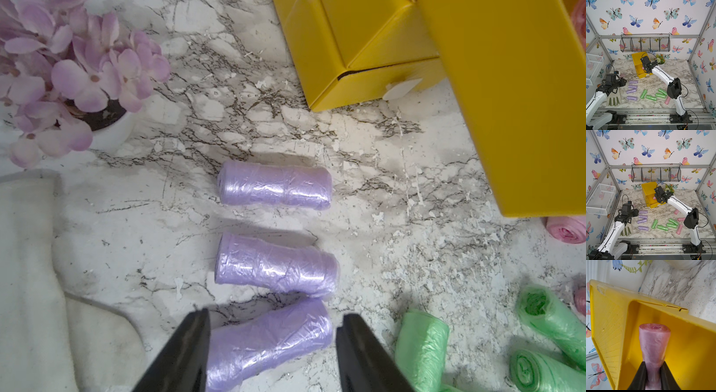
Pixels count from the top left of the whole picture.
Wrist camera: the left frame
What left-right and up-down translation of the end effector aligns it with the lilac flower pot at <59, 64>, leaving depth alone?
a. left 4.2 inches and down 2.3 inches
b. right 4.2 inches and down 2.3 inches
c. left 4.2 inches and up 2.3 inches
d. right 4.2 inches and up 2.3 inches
c
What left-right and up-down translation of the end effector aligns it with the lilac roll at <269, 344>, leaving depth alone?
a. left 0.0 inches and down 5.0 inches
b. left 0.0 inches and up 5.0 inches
a
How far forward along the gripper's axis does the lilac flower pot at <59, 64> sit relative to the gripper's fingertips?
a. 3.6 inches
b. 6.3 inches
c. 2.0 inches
a
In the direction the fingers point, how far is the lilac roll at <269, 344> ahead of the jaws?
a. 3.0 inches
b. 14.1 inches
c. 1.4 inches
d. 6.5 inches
a
